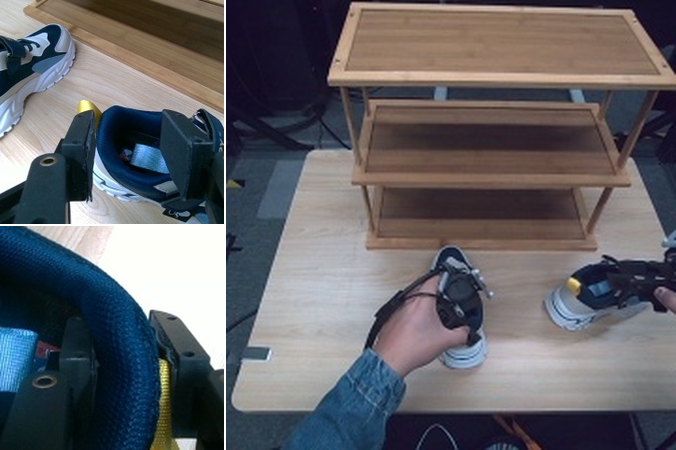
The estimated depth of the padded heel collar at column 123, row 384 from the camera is 7.9 centimetres.
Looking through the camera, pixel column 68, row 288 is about 9.3 centimetres away.
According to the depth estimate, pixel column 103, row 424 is 7.8 centimetres from the camera.
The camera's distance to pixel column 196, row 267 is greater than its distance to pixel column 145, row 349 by 9.6 centimetres.
